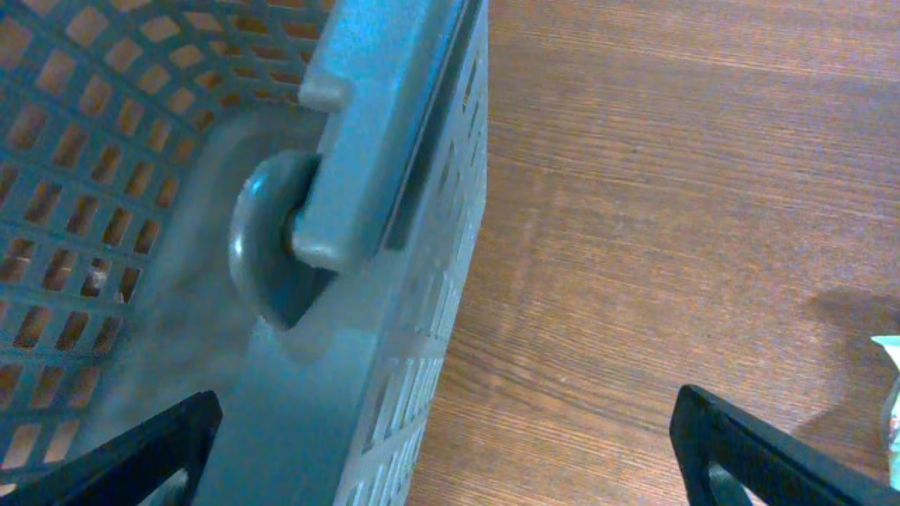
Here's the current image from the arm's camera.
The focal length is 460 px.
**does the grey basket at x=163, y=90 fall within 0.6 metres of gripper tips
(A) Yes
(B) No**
(A)

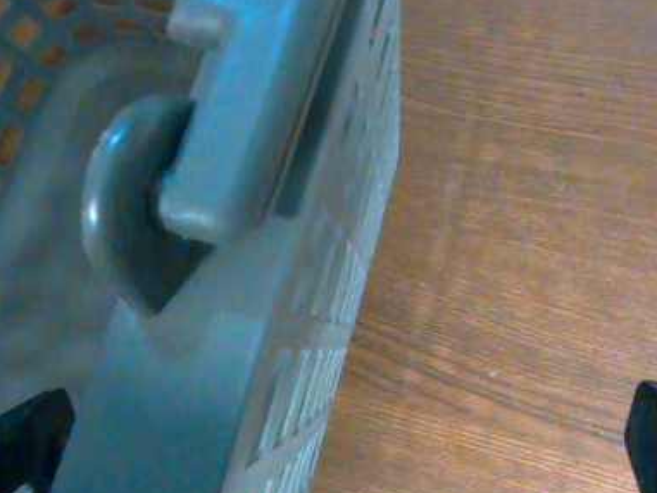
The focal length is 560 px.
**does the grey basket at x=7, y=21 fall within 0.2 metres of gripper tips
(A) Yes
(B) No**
(B)

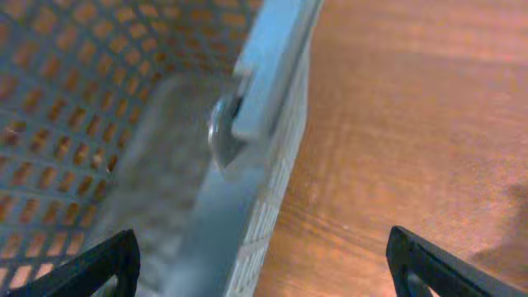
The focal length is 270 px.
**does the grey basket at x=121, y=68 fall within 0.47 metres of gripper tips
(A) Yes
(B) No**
(A)

